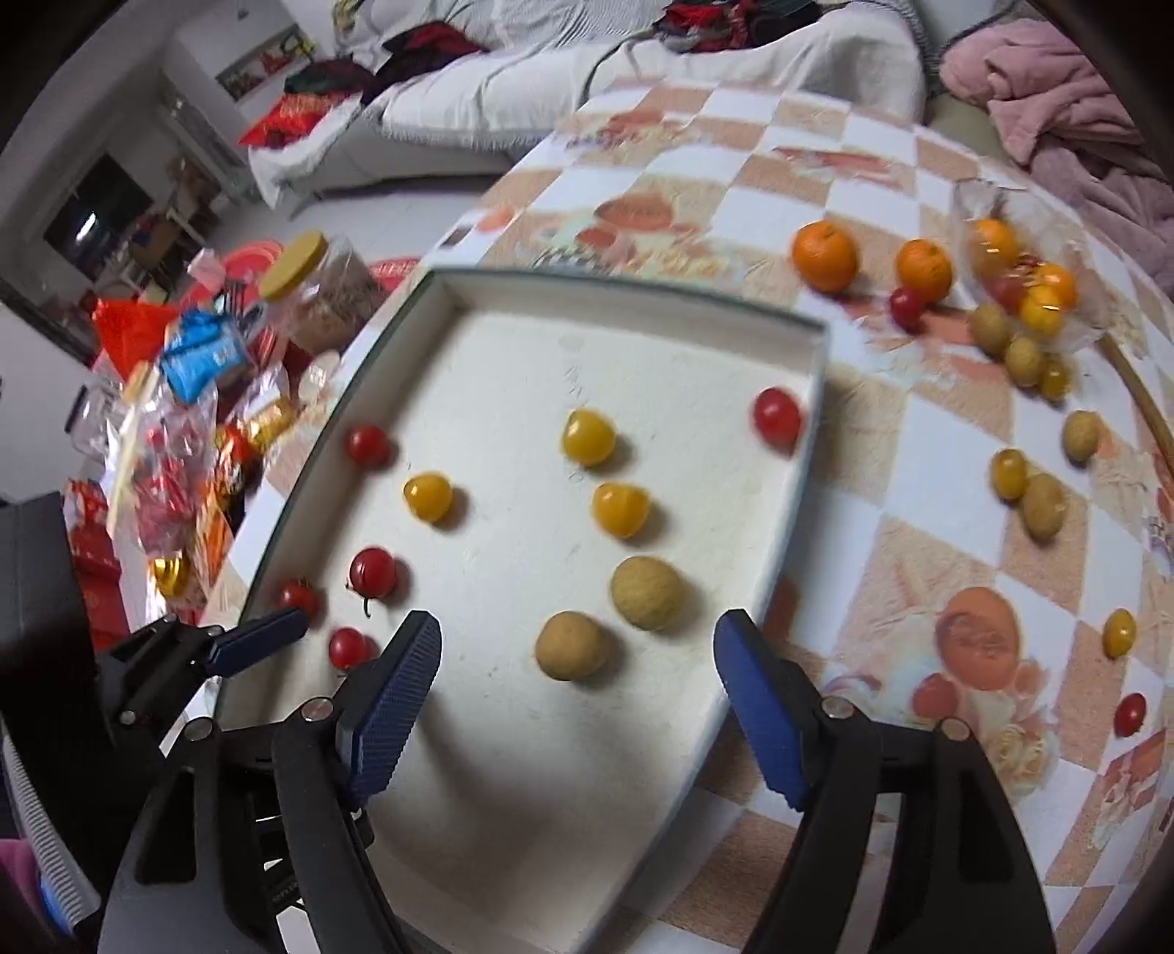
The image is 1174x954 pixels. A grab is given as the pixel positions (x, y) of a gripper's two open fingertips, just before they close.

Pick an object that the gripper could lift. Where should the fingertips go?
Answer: [[411, 544], [464, 462]]

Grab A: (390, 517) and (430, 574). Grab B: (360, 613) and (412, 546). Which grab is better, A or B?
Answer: B

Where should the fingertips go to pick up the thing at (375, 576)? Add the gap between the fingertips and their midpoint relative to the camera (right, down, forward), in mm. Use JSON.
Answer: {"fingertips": [[354, 532], [411, 635]], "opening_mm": 64, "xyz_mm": [-91, 37, 192]}

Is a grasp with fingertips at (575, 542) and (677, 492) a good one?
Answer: Yes

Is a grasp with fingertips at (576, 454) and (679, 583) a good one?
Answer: No

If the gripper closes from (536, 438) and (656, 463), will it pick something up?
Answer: Yes

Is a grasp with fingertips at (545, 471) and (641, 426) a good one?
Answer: Yes

